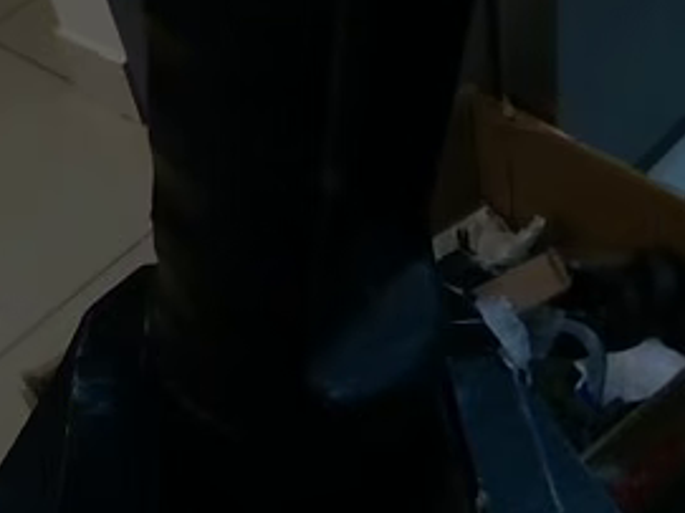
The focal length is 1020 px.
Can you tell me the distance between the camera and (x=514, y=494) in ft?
0.23

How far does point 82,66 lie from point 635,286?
757mm

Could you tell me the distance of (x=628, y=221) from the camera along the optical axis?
815mm

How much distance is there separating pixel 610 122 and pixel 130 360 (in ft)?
2.87

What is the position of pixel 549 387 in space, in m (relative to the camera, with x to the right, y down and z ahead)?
(0.140, 0.089, 0.723)

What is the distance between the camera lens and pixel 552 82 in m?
0.82

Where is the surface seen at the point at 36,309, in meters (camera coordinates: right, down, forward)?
(-0.314, 0.055, 0.998)

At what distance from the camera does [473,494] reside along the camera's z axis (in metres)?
0.07

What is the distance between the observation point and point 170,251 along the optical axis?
81mm

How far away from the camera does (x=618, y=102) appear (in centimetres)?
90.3

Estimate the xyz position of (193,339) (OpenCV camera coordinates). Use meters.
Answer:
(-0.012, 0.006, 0.077)

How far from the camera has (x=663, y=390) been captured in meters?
0.65

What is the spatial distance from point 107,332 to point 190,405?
0.036ft

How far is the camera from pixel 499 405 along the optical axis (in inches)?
3.03

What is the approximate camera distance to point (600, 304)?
805mm
